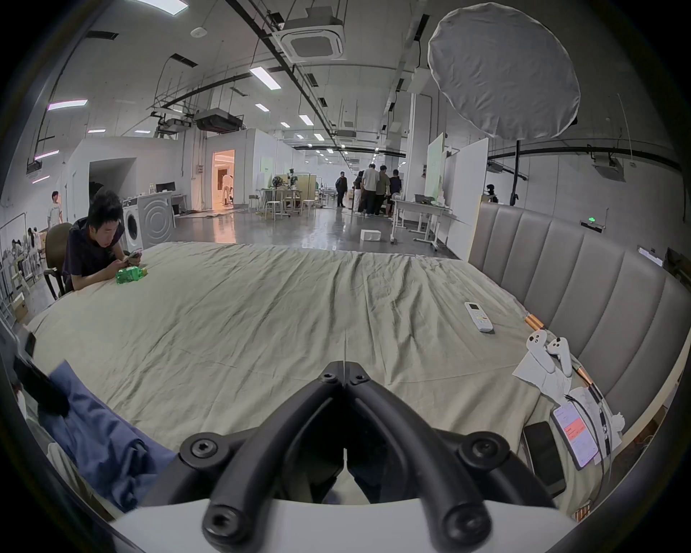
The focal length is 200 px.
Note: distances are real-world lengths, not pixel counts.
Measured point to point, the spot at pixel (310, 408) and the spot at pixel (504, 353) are 0.52 m apart.
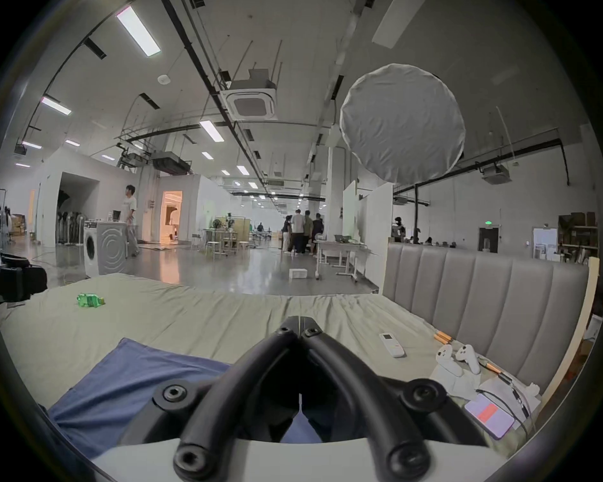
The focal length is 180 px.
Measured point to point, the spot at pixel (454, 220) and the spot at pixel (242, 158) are 10.32 m apart.
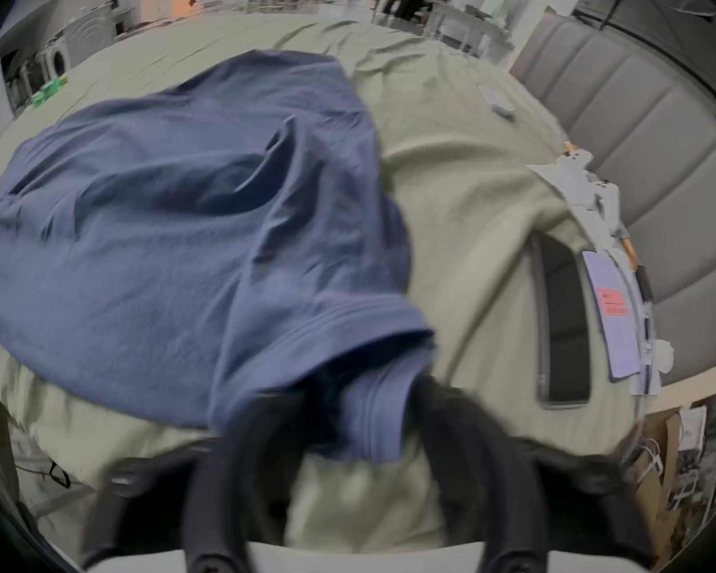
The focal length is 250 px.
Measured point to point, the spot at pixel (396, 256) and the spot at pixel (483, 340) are 0.09 m apart.
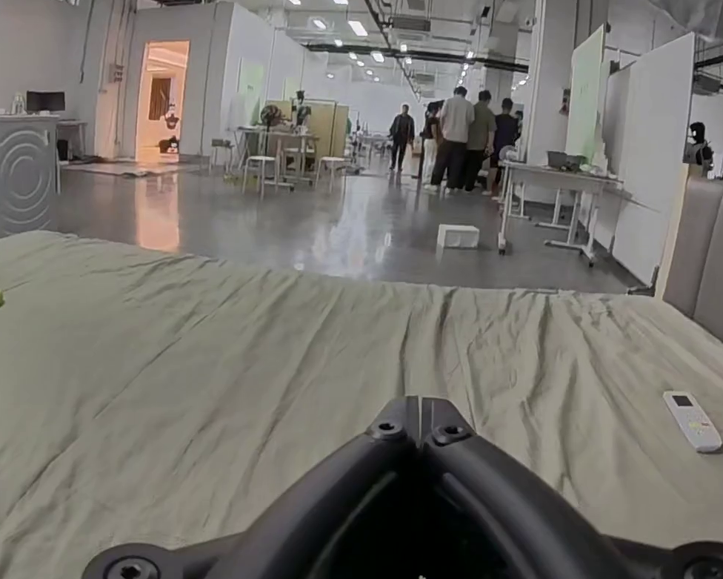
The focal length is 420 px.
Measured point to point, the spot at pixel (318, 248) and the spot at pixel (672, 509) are 3.02 m apart.
